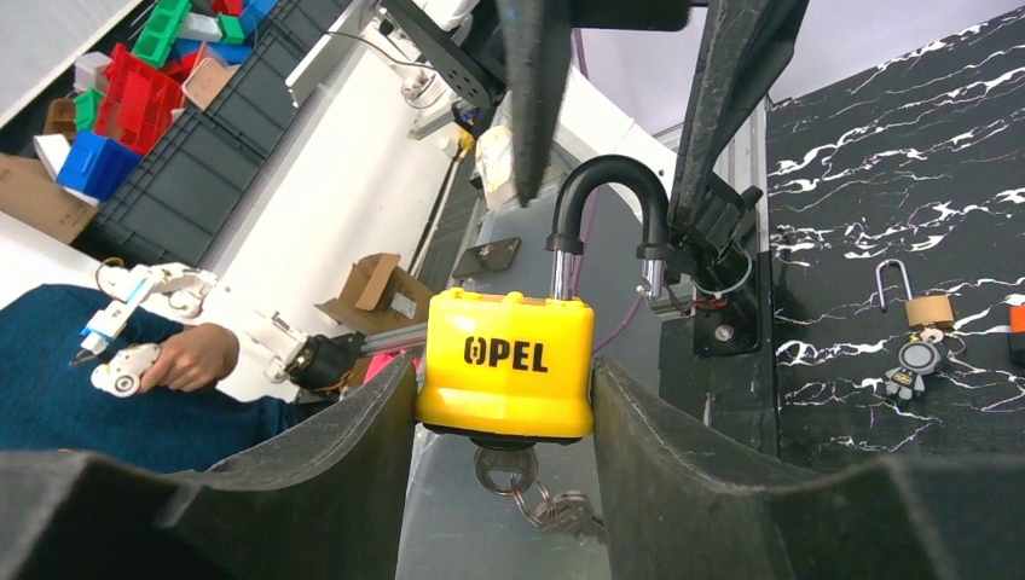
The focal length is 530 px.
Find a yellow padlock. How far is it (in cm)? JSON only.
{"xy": [507, 381], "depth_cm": 13.3}
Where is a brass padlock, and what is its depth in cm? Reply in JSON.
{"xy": [930, 311], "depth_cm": 43.4}
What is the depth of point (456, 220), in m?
2.802
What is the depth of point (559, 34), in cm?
14.6
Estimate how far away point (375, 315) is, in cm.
230.3
